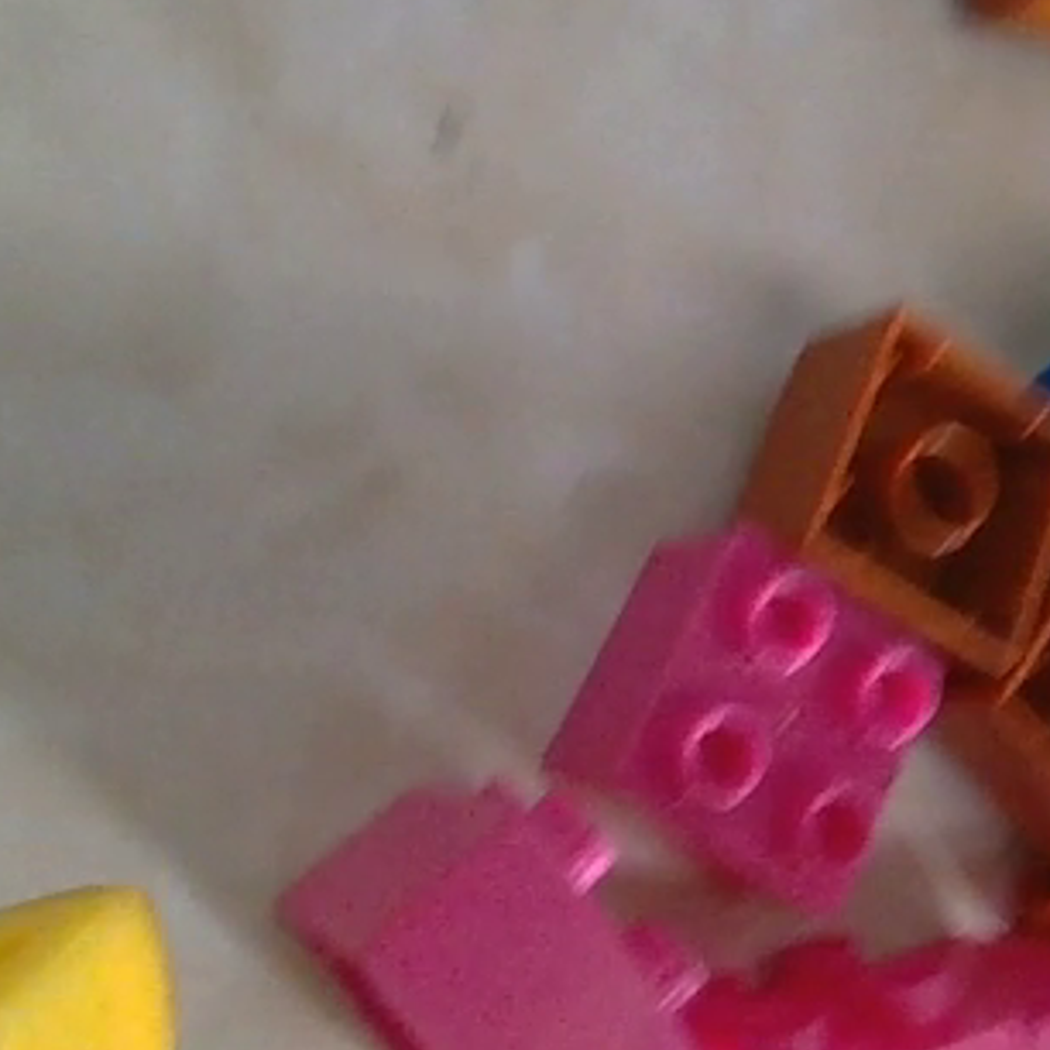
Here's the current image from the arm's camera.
If someone meant to list the magenta brick located at (x=749, y=701) and the orange-brown lego brick located at (x=917, y=475) from left to right but mistakenly went right to left, which would they name first, the magenta brick located at (x=749, y=701) or the orange-brown lego brick located at (x=917, y=475)?
[a] the orange-brown lego brick
[b] the magenta brick
Answer: a
With x growing to the right, is centre_x minus the magenta brick located at (x=749, y=701)'s x less than zero?
[a] no
[b] yes
Answer: b
If this photo were printed as a transparency, would the orange-brown lego brick located at (x=917, y=475) appear on the left or right when viewed face-down?
[a] left
[b] right
Answer: a
